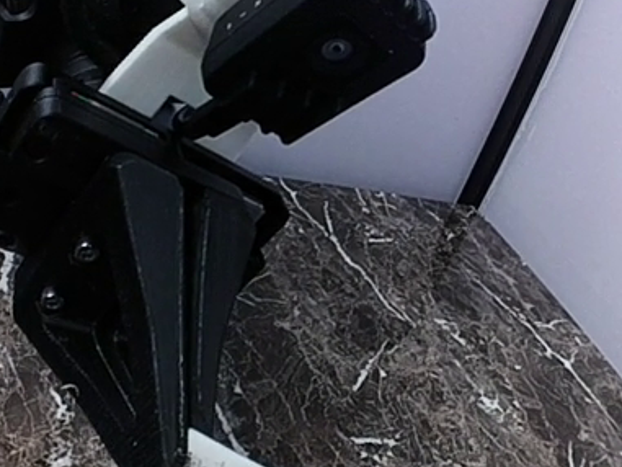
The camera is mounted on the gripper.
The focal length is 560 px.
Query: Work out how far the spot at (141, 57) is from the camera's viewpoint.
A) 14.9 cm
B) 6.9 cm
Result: A
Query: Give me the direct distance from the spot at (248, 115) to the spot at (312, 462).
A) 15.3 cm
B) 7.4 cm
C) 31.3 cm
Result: C
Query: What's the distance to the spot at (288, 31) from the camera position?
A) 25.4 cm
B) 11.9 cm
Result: B
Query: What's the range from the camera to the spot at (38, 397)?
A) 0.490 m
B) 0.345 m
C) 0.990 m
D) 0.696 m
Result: B
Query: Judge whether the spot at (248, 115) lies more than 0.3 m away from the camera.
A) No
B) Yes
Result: A
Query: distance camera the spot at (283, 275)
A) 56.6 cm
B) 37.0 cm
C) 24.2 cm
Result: A
